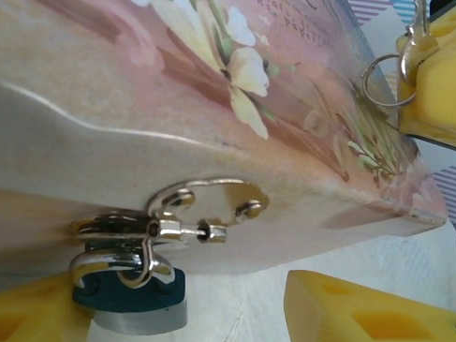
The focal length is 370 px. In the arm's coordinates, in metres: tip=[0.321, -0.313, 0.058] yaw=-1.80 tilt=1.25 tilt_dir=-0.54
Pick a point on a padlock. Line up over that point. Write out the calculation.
Padlock: pixel (129, 301)
Going straight down, the gripper lands at: (104, 320)
Gap right in the image ≈ -0.021 m (measured parallel to the ground, though from here the point appears right of the landing spot)
Gap up in the image ≈ -0.008 m (measured parallel to the ground, though from here the point appears above the landing spot)
Image right, in the arm's axes = (cos(yaw), sin(yaw)) = (cos(-1.80), sin(-1.80)) = (-0.227, -0.974)
Image up, in the arm's axes = (-sin(yaw), cos(yaw)) = (0.974, -0.227)
Move = gap right × image right + gap up × image up = -0.021 × (-0.227, -0.974) + (-0.008) × (0.974, -0.227) = (-0.003, 0.022) m
Target = tip + move = (0.321, -0.313) + (-0.003, 0.022) = (0.318, -0.291) m
Distance to move = √((-0.003)² + 0.022²) = 0.022 m
Lined up before the move (within 0.02 m)? 0.022 ≥ 0.02, so no
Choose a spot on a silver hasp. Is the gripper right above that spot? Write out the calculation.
Silver hasp: pixel (172, 224)
Going straight down, the gripper lands at: (104, 320)
Gap right in the image ≈ -0.026 m (measured parallel to the ground, though from here the point appears right of the landing spot)
Gap up in the image ≈ 0.000 m
Image right, in the arm's axes = (cos(yaw), sin(yaw)) = (cos(-1.80), sin(-1.80)) = (-0.227, -0.974)
Image up, in the arm's axes = (-sin(yaw), cos(yaw)) = (0.974, -0.227)
Move = gap right × image right + gap up × image up = -0.026 × (-0.227, -0.974) + 0.000 × (0.974, -0.227) = (0.006, 0.025) m
Target = tip + move = (0.321, -0.313) + (0.006, 0.025) = (0.327, -0.288) m
Distance to move = √(0.006² + 0.025²) = 0.026 m
Lined up (within 0.02 m)? 0.026 ≥ 0.02, so no
